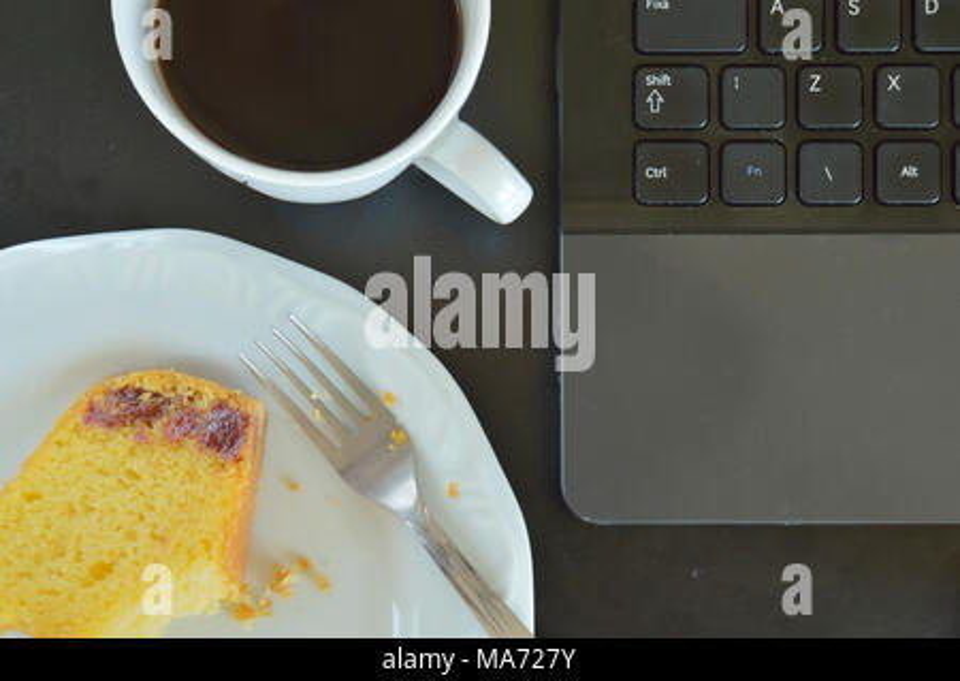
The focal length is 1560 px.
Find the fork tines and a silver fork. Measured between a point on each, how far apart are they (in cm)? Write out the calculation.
Fork tines: pixel (321, 400), depth ≈ 38.3 cm
Silver fork: pixel (378, 462), depth ≈ 37.8 cm
Difference in the image plane ≈ 2.1 cm
Depth difference = 38.3 - 37.8 = 0.5 cm
Total distance = √(difference in the image plane² + depth difference²) = √(2.1² + 0.5²) = 2.2 cm
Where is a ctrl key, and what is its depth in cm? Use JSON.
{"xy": [673, 173], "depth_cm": 37.3}
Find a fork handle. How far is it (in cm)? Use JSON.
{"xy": [468, 579], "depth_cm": 37.3}
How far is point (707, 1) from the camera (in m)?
0.371
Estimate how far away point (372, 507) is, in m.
0.385
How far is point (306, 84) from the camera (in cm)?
36.2
